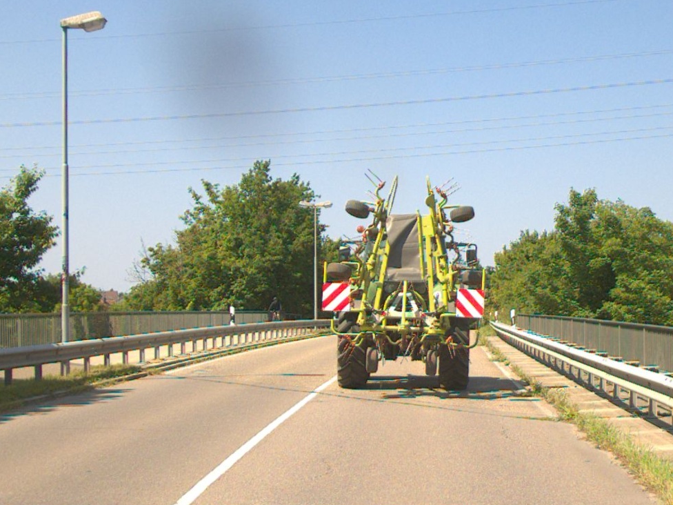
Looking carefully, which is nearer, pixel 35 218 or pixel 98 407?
pixel 98 407

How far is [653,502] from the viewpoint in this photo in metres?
8.37

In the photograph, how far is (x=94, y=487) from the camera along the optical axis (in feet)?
30.4

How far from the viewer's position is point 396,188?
1841cm

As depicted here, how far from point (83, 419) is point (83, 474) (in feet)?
15.3

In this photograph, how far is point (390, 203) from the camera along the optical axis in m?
17.8

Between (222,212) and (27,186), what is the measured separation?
44.4 metres

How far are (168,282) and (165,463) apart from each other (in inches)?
2541

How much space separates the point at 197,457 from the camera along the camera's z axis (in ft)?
35.9

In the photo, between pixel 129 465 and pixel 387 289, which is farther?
pixel 387 289

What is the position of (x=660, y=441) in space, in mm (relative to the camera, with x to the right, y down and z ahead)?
(3382, 1881, 11365)

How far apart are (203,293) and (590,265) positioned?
28826mm

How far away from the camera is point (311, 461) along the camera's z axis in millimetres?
10582

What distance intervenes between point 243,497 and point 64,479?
1.91 metres

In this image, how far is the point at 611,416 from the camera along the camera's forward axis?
14.0 metres

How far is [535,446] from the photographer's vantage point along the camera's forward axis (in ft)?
37.5

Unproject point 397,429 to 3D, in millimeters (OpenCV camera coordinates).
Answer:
(737, 2032, 13333)

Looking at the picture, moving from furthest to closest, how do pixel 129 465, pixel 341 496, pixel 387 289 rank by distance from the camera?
pixel 387 289 > pixel 129 465 > pixel 341 496

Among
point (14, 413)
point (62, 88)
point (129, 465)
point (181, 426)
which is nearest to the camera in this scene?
point (129, 465)

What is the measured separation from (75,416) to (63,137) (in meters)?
7.47

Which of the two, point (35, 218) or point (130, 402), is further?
point (35, 218)

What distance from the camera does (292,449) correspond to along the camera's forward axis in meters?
11.5

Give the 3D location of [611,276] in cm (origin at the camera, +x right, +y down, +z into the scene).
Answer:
(1108, 92, 4418)
